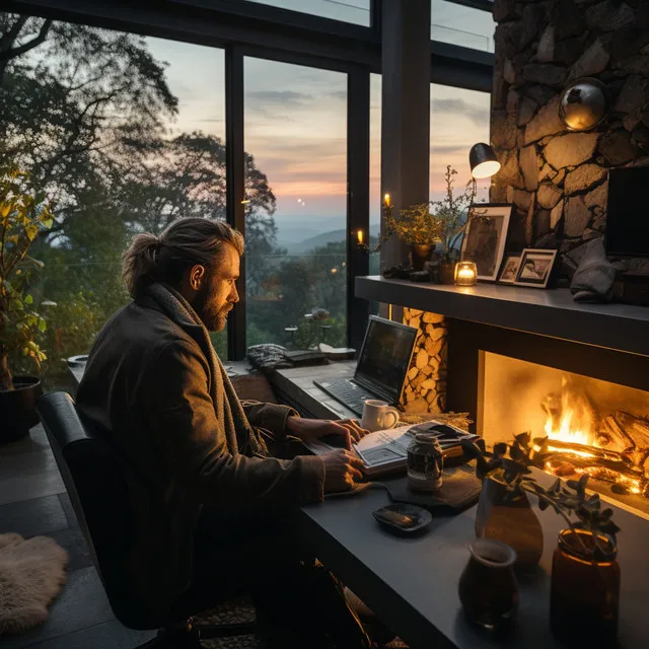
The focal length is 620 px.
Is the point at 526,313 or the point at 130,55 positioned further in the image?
the point at 130,55

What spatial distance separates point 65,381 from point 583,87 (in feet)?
11.0

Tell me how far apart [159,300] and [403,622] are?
0.96 metres

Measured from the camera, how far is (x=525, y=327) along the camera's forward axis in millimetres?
2105

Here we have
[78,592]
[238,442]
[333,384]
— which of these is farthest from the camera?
[333,384]

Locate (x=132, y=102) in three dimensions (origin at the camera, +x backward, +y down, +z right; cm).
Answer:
(-382, -136, -118)

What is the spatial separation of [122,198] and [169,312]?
2591 mm

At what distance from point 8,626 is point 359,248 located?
3140 millimetres

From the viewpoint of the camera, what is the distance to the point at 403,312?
3.24m

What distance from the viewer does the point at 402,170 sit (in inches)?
131

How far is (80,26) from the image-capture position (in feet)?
12.0

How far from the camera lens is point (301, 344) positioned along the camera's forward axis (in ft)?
14.6

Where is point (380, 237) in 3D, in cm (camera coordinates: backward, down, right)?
(-342, -48, 31)

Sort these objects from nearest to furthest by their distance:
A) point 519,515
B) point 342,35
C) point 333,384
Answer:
point 519,515 < point 333,384 < point 342,35

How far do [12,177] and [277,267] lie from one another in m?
1.72

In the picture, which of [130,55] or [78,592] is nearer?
[78,592]

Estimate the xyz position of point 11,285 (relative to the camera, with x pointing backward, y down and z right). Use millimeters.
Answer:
(-3521, -221, -1770)

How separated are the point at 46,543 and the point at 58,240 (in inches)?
78.1

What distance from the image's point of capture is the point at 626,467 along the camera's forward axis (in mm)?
2385

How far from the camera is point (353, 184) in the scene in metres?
4.38

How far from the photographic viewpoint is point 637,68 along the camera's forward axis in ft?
7.41

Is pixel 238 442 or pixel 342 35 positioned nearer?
pixel 238 442

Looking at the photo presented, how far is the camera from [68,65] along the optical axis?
367cm
